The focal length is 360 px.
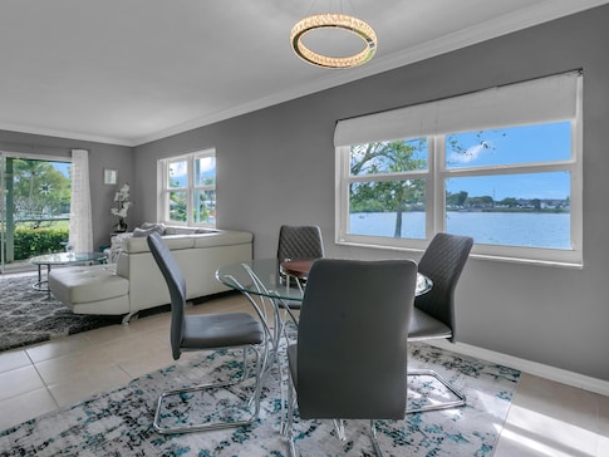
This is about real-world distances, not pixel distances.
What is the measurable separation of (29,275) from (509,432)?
20.3 feet

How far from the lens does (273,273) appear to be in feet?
7.25

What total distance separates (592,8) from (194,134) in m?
4.64

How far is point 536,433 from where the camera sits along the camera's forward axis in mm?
1902

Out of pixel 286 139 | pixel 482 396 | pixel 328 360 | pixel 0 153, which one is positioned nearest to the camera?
pixel 328 360

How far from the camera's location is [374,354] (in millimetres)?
1292

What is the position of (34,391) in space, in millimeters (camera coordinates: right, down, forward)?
(-1641, 984, 2084)

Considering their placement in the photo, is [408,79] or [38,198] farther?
[38,198]

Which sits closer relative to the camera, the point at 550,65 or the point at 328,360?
the point at 328,360

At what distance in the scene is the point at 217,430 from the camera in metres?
1.81

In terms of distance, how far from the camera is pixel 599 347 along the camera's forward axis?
7.65ft

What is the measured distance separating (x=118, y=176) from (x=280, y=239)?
16.2 ft

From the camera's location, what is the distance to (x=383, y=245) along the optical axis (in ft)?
11.0

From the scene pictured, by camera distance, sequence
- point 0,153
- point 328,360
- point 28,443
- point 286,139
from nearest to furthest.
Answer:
point 328,360
point 28,443
point 286,139
point 0,153

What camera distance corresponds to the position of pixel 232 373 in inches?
95.0

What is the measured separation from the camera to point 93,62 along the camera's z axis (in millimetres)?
3050

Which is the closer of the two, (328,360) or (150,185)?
(328,360)

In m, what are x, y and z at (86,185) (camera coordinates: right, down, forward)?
(-3.88, -0.77, 6.03)

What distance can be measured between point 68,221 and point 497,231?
649 cm

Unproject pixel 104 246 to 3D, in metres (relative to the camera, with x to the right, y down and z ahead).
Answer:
(-3.71, 0.33, 6.37)

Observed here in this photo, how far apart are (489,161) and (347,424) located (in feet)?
6.97

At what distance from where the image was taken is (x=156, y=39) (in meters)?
2.67

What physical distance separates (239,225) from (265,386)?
2711mm
